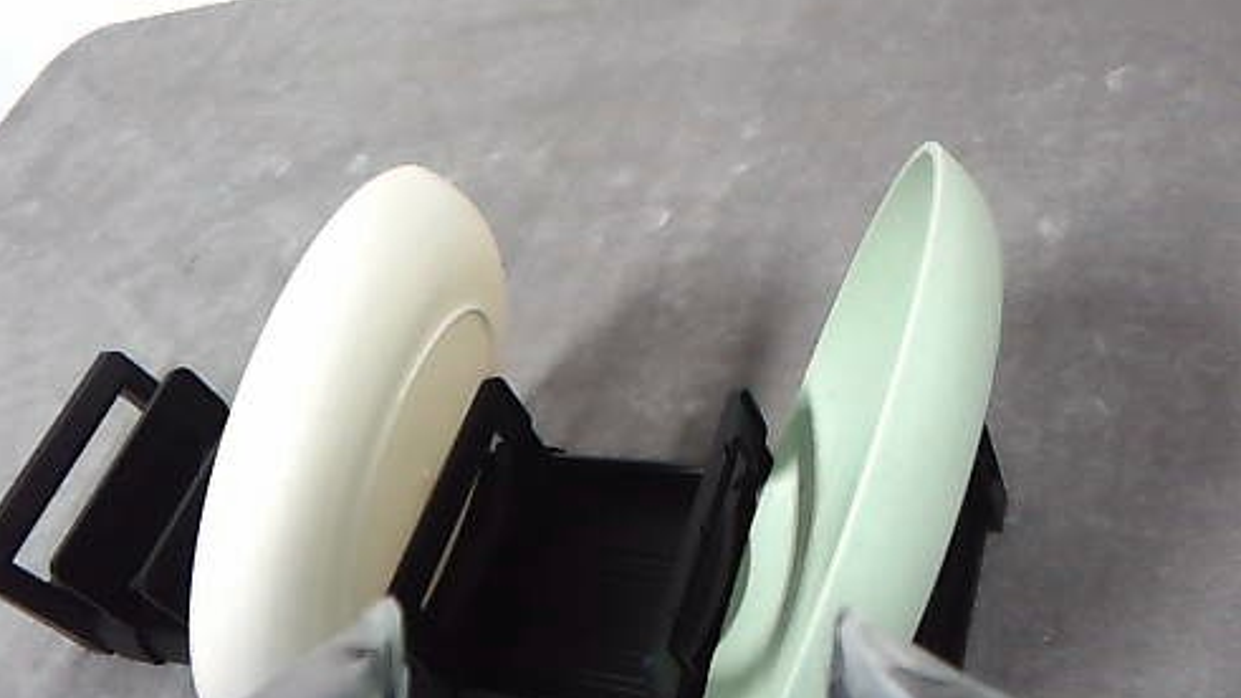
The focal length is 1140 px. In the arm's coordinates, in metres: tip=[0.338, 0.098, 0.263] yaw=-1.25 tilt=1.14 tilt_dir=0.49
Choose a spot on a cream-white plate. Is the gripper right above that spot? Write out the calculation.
Cream-white plate: at (337, 461)
Where the gripper would land: below the image
Error right in the image ≈ -0.114 m
Error up in the image ≈ 0.130 m
Image right, in the arm's axes = (cos(yaw), sin(yaw)) = (cos(-1.25), sin(-1.25)) = (0.315, -0.949)
Image up, in the arm's axes = (-sin(yaw), cos(yaw)) = (0.949, 0.315)
Move = error right · image right + error up · image up = -0.114 · (0.315, -0.949) + 0.130 · (0.949, 0.315) = (0.087, 0.149) m
New position = tip + move = (0.338, 0.098) + (0.087, 0.149) = (0.425, 0.247) m
Length of the move = √(0.087² + 0.149²) = 0.173 m
Lined up (within 0.02 m)? 0.173 ≥ 0.02, so no
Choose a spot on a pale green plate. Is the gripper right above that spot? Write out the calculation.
Pale green plate: at (865, 499)
Where the gripper would land: below the image
Error right in the image ≈ 0.026 m
Error up in the image ≈ 0.066 m
Image right, in the arm's axes = (cos(yaw), sin(yaw)) = (cos(-1.25), sin(-1.25)) = (0.315, -0.949)
Image up, in the arm's axes = (-sin(yaw), cos(yaw)) = (0.949, 0.315)
Move = error right · image right + error up · image up = 0.026 · (0.315, -0.949) + 0.066 · (0.949, 0.315) = (0.071, -0.004) m
New position = tip + move = (0.338, 0.098) + (0.071, -0.004) = (0.409, 0.094) m
Length of the move = √(0.071² + (-0.004)²) = 0.071 m
Lined up (within 0.02 m)? 0.071 ≥ 0.02, so no
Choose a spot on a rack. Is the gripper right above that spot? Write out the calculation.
Rack: at (547, 575)
Where the gripper would land: below the image
Error right in the image ≈ -0.114 m
Error up in the image ≈ 0.186 m
Image right, in the arm's axes = (cos(yaw), sin(yaw)) = (cos(-1.25), sin(-1.25)) = (0.315, -0.949)
Image up, in the arm's axes = (-sin(yaw), cos(yaw)) = (0.949, 0.315)
Move = error right · image right + error up · image up = -0.114 · (0.315, -0.949) + 0.186 · (0.949, 0.315) = (0.141, 0.167) m
New position = tip + move = (0.338, 0.098) + (0.141, 0.167) = (0.479, 0.265) m
Length of the move = √(0.141² + 0.167²) = 0.219 m
Lined up (within 0.02 m)? 0.219 ≥ 0.02, so no
